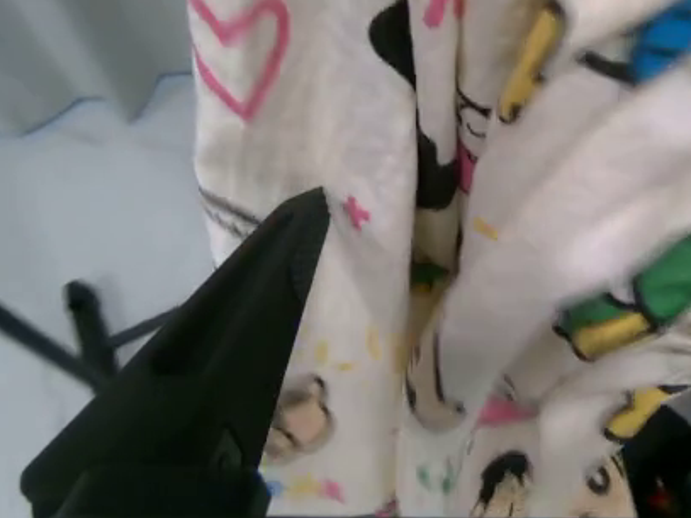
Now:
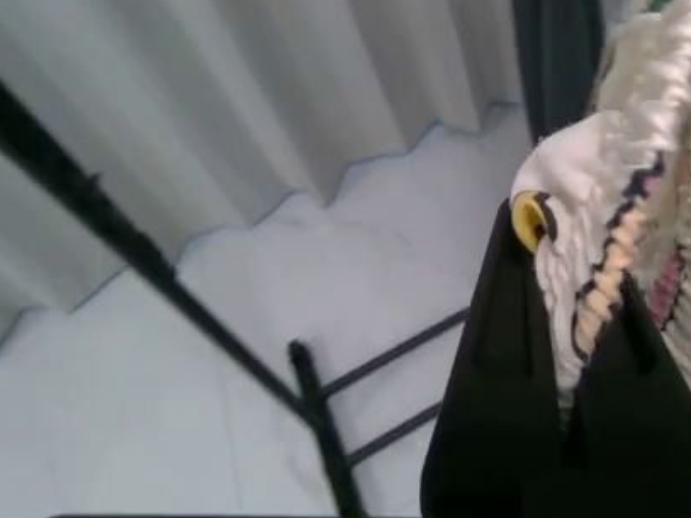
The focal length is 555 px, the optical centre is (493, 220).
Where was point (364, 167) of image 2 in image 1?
[181, 81]
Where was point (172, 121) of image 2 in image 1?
out of view
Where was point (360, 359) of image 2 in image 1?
[159, 305]
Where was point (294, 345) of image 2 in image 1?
[74, 287]
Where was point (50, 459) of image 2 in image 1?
out of view
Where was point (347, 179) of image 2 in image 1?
[158, 93]
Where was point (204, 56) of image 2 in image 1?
out of view
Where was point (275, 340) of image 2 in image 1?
[49, 278]
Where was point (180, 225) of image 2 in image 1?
out of view
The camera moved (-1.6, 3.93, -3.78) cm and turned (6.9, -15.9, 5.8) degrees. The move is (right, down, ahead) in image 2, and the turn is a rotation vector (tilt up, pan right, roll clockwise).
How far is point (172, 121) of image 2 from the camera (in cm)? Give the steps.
Match in image 1: out of view, so can't triangulate
Depth ≈ 109.4 cm
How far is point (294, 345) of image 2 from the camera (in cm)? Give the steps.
Match in image 1: (74, 287)
Lens distortion: too large to triangulate
Depth ≈ 103.1 cm
